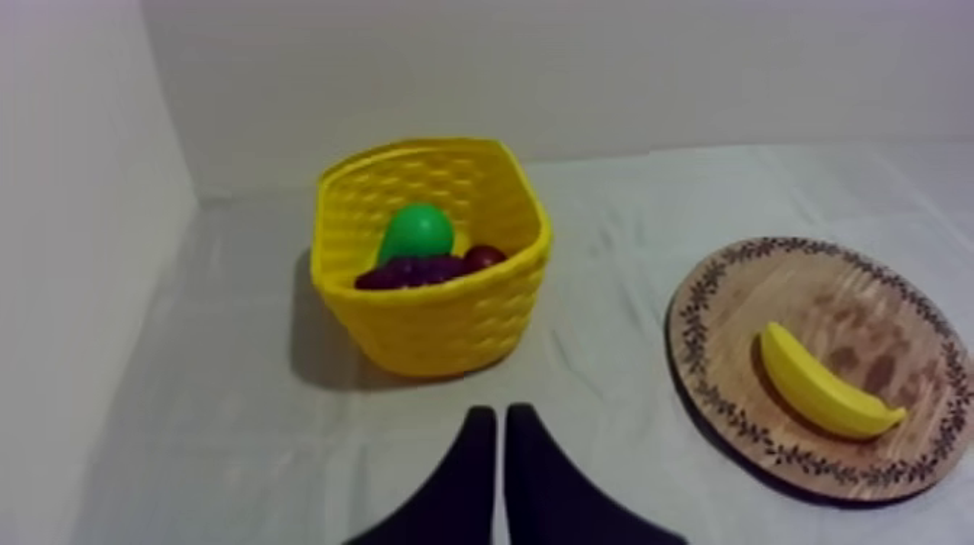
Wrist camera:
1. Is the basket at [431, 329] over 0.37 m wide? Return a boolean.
False
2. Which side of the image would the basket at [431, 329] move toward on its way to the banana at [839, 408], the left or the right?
Right
